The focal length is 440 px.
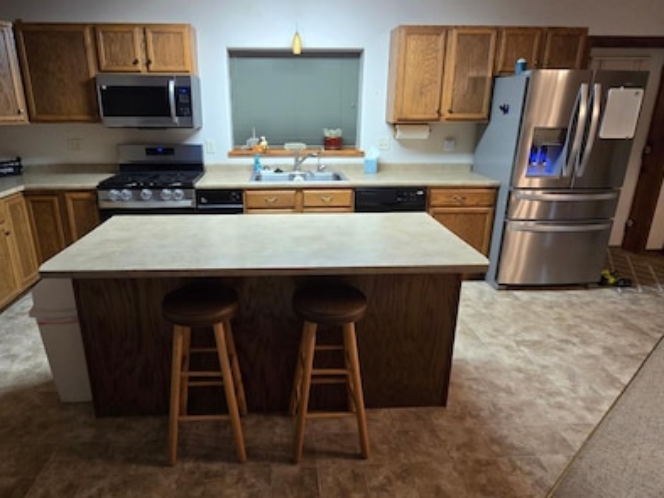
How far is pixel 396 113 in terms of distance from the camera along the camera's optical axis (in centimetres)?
367

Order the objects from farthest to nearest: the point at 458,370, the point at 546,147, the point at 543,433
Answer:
1. the point at 546,147
2. the point at 458,370
3. the point at 543,433

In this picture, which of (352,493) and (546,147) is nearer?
(352,493)

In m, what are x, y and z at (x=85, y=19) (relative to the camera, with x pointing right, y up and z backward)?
(-2.00, 1.85, -3.37)

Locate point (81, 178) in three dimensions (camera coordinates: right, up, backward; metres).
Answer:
(-2.12, 0.60, -3.53)

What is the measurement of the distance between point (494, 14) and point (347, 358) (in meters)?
3.37

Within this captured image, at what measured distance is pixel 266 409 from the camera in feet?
6.82

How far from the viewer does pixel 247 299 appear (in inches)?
74.9

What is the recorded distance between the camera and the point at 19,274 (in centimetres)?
315

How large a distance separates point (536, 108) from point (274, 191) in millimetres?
1970

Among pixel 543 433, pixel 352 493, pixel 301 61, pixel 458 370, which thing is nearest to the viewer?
pixel 352 493

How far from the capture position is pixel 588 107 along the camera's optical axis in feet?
10.4

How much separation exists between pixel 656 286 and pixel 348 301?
3.37 meters

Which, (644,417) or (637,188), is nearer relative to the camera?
(644,417)

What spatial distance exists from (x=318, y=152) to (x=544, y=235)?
199 centimetres

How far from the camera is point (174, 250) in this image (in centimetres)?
177

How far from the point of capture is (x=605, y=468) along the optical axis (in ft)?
6.22

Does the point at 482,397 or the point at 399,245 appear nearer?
the point at 399,245

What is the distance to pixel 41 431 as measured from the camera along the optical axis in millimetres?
1883

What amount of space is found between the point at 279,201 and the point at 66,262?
1968 millimetres

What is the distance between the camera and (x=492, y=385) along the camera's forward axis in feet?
7.86

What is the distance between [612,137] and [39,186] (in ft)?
13.9

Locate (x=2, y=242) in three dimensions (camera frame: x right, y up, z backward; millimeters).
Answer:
(-2341, 48, -2917)
